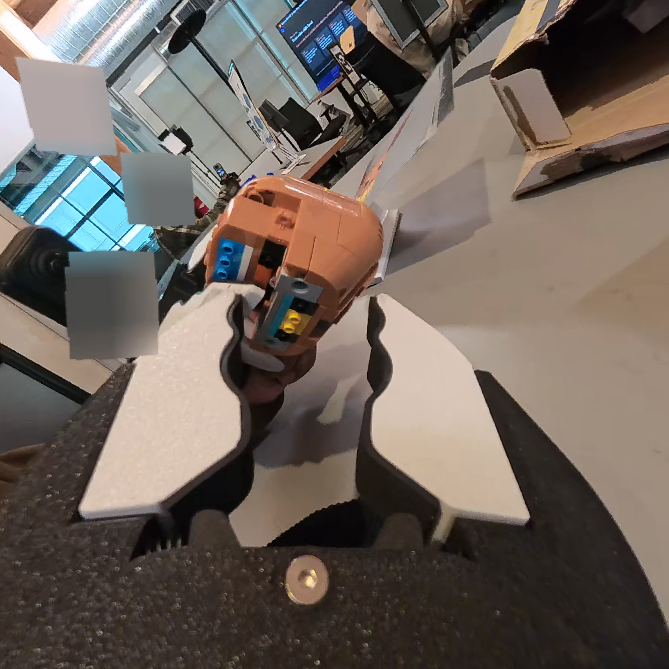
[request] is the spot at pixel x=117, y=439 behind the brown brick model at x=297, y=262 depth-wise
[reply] No.
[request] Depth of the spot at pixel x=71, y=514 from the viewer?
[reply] 6 centimeters, roughly.
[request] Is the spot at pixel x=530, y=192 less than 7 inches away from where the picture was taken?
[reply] No.
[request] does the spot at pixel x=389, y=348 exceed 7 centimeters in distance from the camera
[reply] Yes.
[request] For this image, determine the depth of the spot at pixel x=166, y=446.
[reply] It's about 7 centimeters away.
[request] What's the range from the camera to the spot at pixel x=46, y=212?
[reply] 452 centimeters from the camera.
